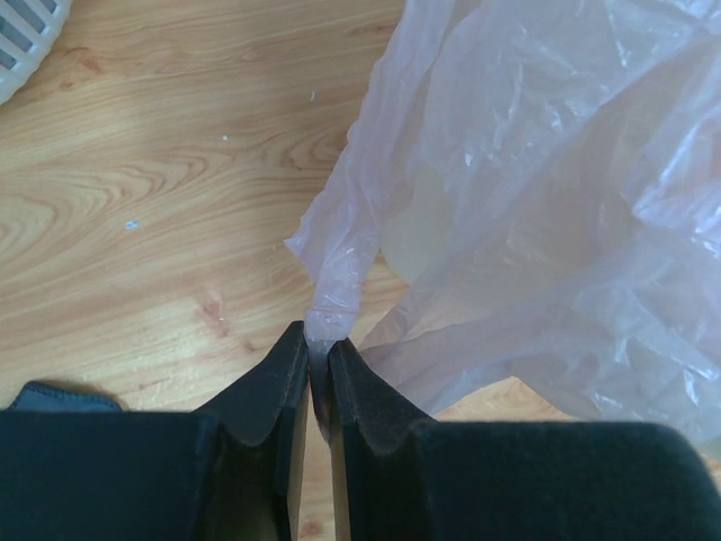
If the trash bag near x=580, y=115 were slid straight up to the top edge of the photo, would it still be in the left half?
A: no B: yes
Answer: A
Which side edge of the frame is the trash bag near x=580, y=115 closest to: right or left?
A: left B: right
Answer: B
